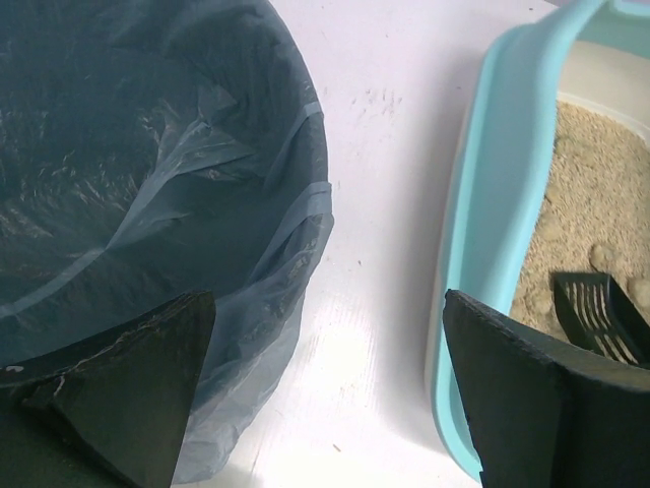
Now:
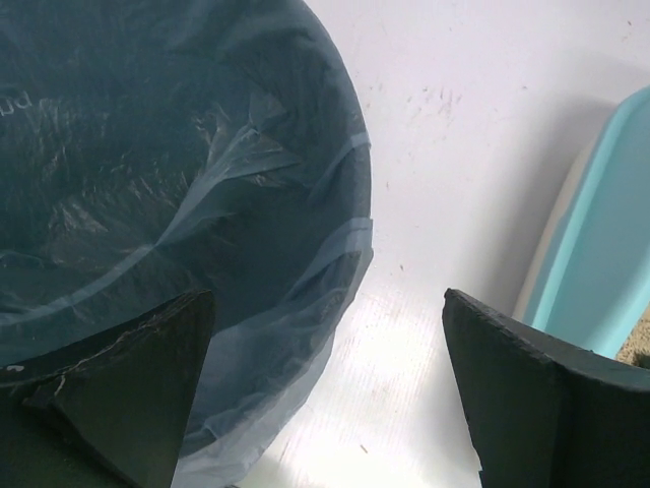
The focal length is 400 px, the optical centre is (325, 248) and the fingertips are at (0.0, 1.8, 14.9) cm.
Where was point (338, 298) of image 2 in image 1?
[304, 260]
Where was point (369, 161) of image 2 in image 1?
[323, 129]
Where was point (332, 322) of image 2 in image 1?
[300, 285]
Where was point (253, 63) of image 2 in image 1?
[200, 53]
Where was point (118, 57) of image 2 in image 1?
[55, 51]
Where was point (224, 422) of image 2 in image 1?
[197, 395]
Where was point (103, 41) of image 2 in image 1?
[38, 32]
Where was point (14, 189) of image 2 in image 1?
out of view
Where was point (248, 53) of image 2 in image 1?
[195, 42]
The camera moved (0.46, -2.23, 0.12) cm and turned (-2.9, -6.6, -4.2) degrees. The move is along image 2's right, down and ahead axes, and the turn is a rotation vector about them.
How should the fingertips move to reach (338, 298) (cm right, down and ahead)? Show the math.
In image 1: (304, 260)
Lens distortion: small
With the camera's turn undone = (304, 260) rotated by (2.9, 6.6, 4.2) degrees = (350, 240)
Disparity in y = 240 - 298 = -58 px
Pixels from centre = 240 - 248 = -8 px
Depth = (focal length * move down - pixels from centre * move ahead) / disparity = (400 * (-2.23) - (-8) * 0.12) / (-58) = (-892 - (-0.96)) / (-58) = -891.04 / (-58) = 15.4 cm
Right of the camera = (x - centre x) * depth / focal length = (338 - 325) * 15.4 / 400 = 0.5 cm
Down from the camera = (y - centre y) * depth / focal length = (298 - 248) * 15.4 / 400 = 1.9 cm
From the fingertips = (right, down, depth) - fingertips = (0.5, 1.9, 15.4) - (0.0, 1.8, 14.9) = (0.5, 0.1, 0.5) cm
Between the fingers? yes
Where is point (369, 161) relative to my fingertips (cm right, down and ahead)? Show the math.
In image 1: (323, 129)
Lens distortion: small
With the camera's turn undone = (323, 129) rotated by (2.9, 6.6, 4.2) degrees = (379, 108)
Disparity in y = 108 - 161 = -53 px
Pixels from centre = 108 - 248 = -140 px
Depth = (focal length * move down - pixels from centre * move ahead) / disparity = (400 * (-2.23) - (-140) * 0.12) / (-53) = (-892 - (-16.8)) / (-53) = -875.2 / (-53) = 16.5 cm
Right of the camera = (x - centre x) * depth / focal length = (369 - 325) * 16.5 / 400 = 1.8 cm
Down from the camera = (y - centre y) * depth / focal length = (161 - 248) * 16.5 / 400 = -3.6 cm
From the fingertips = (right, down, depth) - fingertips = (1.8, -3.6, 16.5) - (0.0, 1.8, 14.9) = (1.8, -5.4, 1.6) cm
Between the fingers? no
